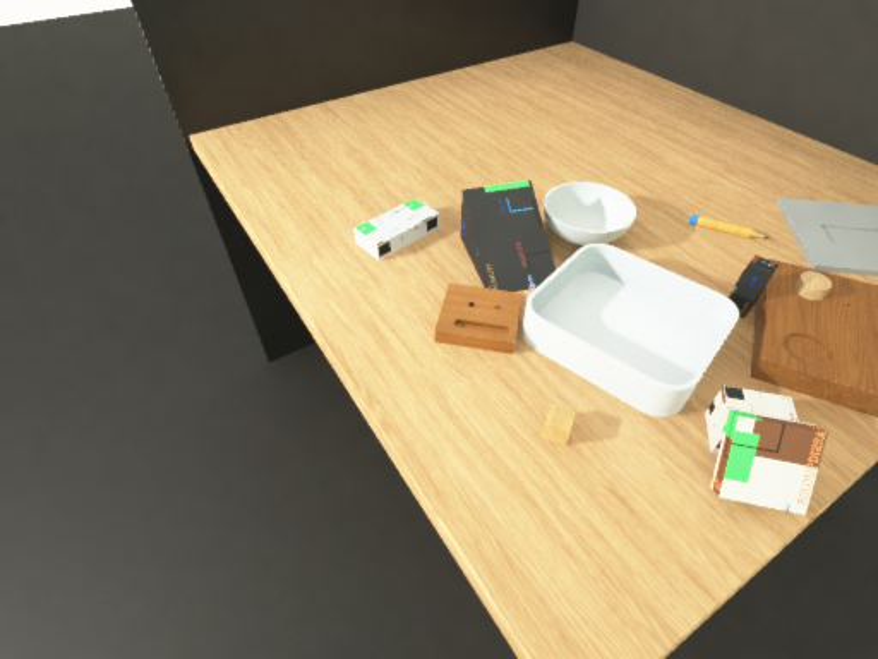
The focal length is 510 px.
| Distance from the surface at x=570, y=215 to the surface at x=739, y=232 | 9 inches |
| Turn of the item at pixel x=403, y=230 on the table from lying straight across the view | 42 deg |
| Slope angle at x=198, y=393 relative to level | 0 deg |
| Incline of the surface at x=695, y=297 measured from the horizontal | 89 deg |
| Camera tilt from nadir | 44 deg |
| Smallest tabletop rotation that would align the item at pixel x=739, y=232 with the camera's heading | 63 deg |
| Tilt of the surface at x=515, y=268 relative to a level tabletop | 31 deg |
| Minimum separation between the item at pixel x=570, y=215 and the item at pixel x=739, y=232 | 4 inches |
